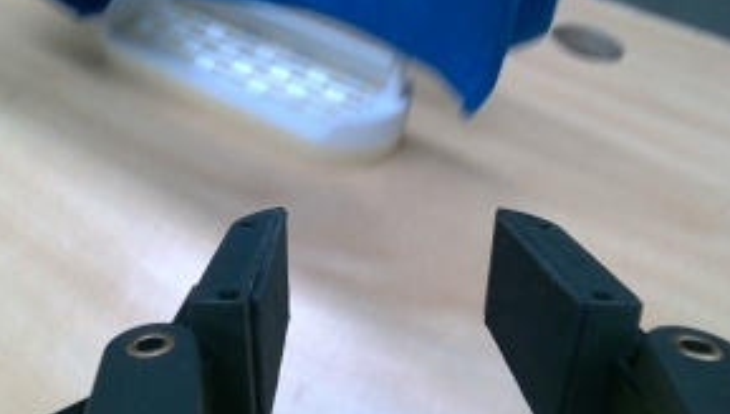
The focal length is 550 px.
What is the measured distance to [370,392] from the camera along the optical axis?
168mm

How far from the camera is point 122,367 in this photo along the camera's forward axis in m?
0.063

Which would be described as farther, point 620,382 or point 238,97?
point 238,97

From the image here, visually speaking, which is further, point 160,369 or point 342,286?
point 342,286

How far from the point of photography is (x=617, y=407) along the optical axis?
0.239 ft

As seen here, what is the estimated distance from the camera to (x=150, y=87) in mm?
265

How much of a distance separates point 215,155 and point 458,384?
0.455 ft

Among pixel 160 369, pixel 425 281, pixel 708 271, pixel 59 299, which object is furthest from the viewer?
pixel 708 271

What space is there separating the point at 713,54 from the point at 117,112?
389mm

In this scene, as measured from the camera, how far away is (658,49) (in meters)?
0.387

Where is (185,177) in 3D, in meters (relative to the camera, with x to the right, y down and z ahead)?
(-0.074, -0.012, 0.225)

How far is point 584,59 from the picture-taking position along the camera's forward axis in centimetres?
35.9

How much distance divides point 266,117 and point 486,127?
11.4 centimetres

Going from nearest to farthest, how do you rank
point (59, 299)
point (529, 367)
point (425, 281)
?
point (529, 367), point (59, 299), point (425, 281)

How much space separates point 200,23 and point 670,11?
1.524 meters

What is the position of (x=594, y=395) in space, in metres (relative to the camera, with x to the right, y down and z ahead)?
(0.032, 0.026, 0.076)

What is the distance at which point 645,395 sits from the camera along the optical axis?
0.221ft

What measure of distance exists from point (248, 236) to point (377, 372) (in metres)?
0.097

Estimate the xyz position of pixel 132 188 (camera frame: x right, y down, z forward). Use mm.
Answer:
(-93, -7, 216)

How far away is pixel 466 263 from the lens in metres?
0.214

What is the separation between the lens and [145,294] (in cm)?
18.1

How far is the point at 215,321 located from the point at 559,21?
388 millimetres

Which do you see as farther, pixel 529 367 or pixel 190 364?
pixel 529 367
